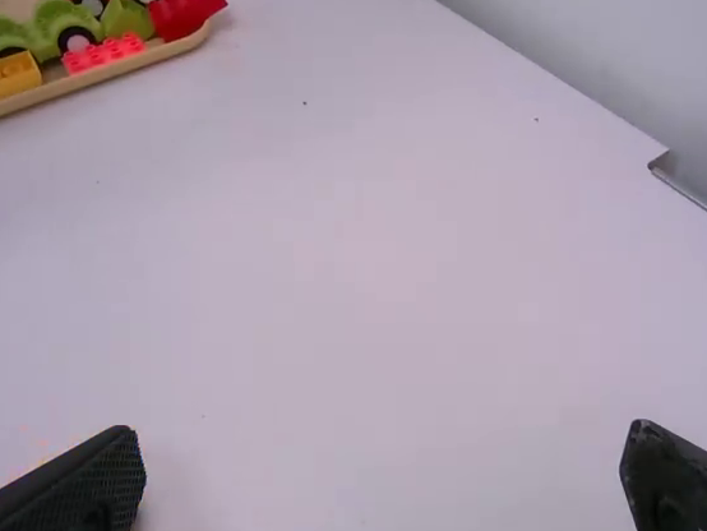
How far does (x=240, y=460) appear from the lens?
0.231 metres

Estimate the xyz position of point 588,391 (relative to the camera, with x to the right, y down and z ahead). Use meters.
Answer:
(0.116, 0.062, 0.240)

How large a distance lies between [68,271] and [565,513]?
0.294m

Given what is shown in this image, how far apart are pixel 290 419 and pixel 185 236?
13.6 centimetres

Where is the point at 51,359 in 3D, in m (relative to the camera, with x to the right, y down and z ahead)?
(-0.158, 0.049, 0.268)

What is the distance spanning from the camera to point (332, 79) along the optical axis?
0.399 meters

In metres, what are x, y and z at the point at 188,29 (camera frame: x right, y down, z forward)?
(-0.140, -0.200, 0.430)

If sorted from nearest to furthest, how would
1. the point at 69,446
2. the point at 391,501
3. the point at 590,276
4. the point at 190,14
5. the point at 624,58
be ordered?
the point at 391,501 → the point at 69,446 → the point at 590,276 → the point at 624,58 → the point at 190,14

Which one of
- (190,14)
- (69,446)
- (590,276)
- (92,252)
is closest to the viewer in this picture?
(69,446)

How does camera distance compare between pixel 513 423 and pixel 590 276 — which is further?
pixel 590 276

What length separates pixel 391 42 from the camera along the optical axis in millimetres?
427

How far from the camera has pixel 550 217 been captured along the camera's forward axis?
1.002 feet

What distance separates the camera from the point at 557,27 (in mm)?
393

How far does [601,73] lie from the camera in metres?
0.377

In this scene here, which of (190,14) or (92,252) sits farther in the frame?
(190,14)

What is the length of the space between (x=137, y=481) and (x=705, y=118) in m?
0.389

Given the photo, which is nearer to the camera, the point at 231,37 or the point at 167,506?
the point at 167,506

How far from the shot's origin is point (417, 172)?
1.094 feet

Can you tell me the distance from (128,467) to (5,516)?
0.029m

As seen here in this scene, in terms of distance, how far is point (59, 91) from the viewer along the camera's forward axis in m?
0.395

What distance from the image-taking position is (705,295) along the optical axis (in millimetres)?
267

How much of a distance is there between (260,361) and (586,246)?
198 millimetres

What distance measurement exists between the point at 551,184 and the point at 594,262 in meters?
0.065
